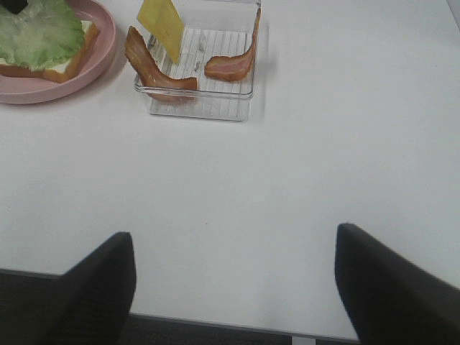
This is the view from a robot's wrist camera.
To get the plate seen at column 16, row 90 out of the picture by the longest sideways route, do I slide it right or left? right
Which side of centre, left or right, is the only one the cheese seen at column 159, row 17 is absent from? right
